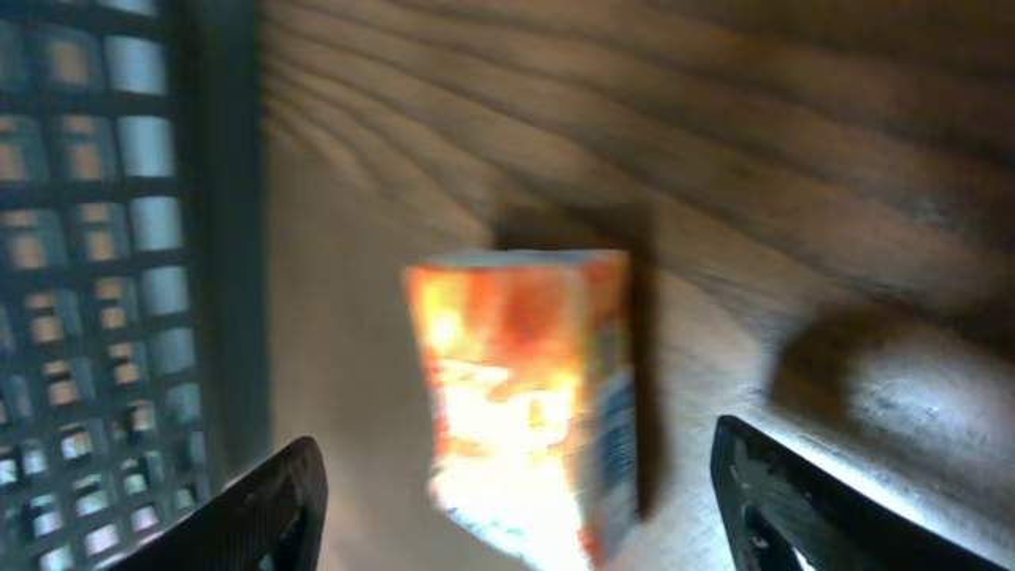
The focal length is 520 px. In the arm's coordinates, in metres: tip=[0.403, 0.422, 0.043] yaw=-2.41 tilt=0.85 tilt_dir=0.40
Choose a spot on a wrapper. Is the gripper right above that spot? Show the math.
Wrapper: at (519, 311)
Where the gripper would land: (577, 435)
Gap right in the image ~ -0.013 m
Gap up in the image ~ 0.026 m
Image right, in the arm's axes = (cos(yaw), sin(yaw)) = (cos(-2.41), sin(-2.41)) = (-0.744, -0.668)
Image up, in the arm's axes = (-sin(yaw), cos(yaw)) = (0.668, -0.744)
Move = gap right * image right + gap up * image up = -0.013 * (-0.744, -0.668) + 0.026 * (0.668, -0.744) = (0.027, -0.011) m
Target = tip + move = (0.403, 0.422) + (0.027, -0.011) = (0.430, 0.411) m
Distance to move = sqrt(0.027**2 + (-0.011)**2) = 0.029 m
Lined up (within 0.02 m)? 0.029 >= 0.02, so no
